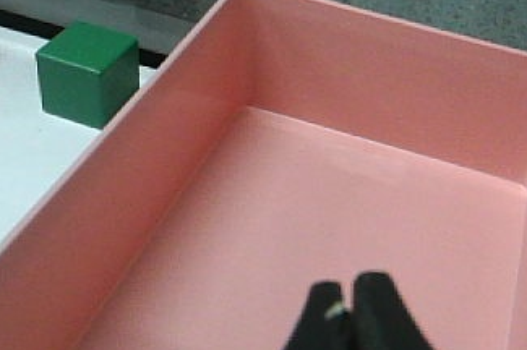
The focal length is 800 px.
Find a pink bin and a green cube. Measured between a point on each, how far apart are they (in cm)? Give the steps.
Pink bin: pixel (312, 140), depth ≈ 56.6 cm
Green cube: pixel (88, 65), depth ≈ 52.5 cm
Difference across the image ≈ 15.3 cm
Depth difference = 56.6 - 52.5 = 4.1 cm
Total distance = √(difference across the image² + depth difference²) = √(15.3² + 4.1²) = 15.8 cm
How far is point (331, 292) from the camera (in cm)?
11.0
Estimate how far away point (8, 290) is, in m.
0.340
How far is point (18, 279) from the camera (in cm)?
34.5
